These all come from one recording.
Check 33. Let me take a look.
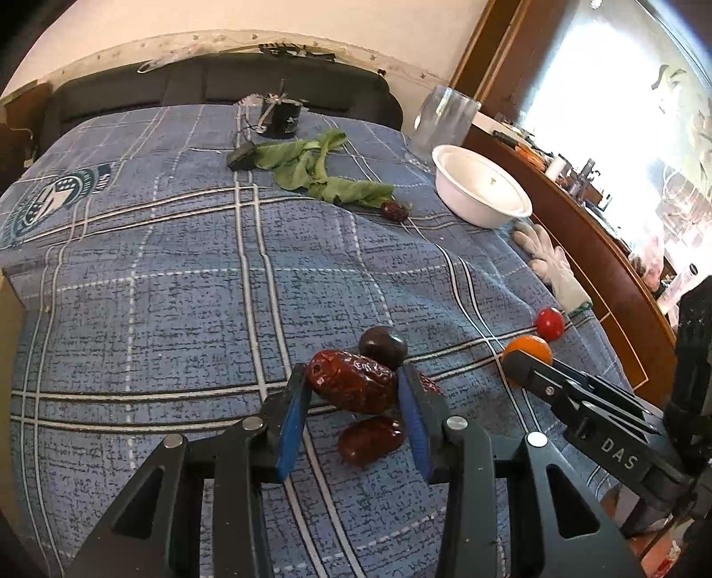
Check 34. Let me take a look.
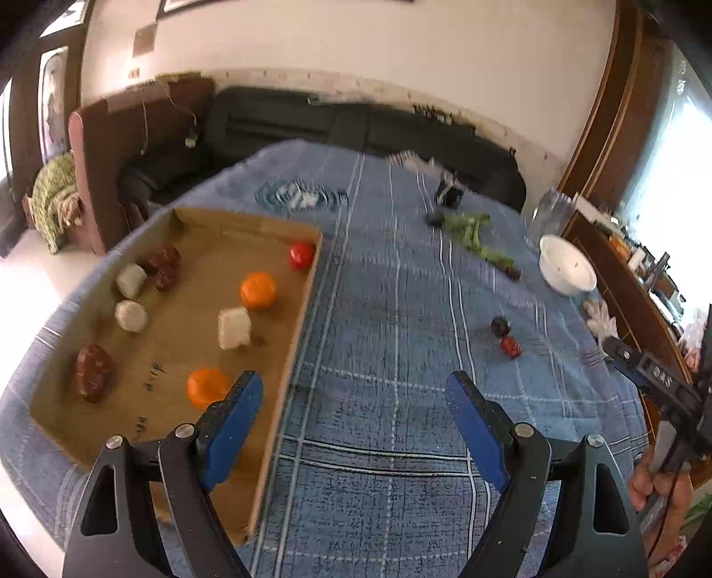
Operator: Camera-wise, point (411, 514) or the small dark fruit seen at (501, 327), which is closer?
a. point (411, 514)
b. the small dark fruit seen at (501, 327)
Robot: a
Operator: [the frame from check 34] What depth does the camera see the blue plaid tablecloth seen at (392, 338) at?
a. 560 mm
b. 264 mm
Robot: b
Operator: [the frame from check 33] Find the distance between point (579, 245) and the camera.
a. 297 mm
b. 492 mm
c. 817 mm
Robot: b
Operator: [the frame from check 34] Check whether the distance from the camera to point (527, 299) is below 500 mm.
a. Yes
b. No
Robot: a
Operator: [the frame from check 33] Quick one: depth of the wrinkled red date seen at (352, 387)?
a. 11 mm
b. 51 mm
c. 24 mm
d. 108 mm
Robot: d
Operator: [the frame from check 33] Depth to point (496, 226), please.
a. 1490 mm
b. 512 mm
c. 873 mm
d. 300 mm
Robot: d
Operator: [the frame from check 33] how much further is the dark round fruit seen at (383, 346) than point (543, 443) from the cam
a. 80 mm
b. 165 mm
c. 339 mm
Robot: a
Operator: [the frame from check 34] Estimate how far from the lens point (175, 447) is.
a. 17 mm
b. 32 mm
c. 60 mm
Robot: c
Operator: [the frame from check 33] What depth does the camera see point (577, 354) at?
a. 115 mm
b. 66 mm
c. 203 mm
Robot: c
